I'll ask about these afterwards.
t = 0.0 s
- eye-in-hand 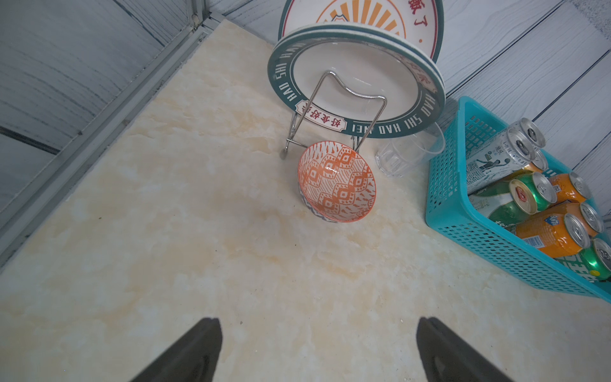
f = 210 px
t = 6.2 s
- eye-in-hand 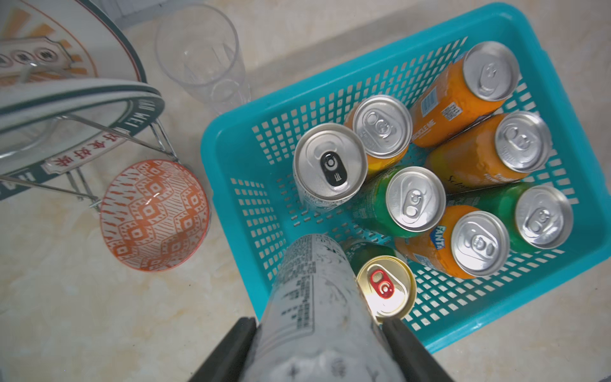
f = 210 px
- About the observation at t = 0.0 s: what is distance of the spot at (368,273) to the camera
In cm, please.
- 31 cm
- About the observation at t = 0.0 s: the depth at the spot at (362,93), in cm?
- 25 cm
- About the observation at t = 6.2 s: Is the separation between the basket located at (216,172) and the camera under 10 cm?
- no
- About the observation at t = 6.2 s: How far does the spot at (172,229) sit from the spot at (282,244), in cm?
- 15 cm
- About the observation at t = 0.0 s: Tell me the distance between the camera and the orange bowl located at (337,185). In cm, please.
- 34 cm
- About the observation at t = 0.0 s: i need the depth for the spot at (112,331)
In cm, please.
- 20 cm
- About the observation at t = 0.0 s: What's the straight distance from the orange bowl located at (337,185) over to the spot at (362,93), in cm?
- 13 cm
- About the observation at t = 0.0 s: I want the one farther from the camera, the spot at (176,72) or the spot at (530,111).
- the spot at (530,111)
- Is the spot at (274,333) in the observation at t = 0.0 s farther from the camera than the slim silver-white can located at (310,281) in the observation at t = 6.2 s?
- yes
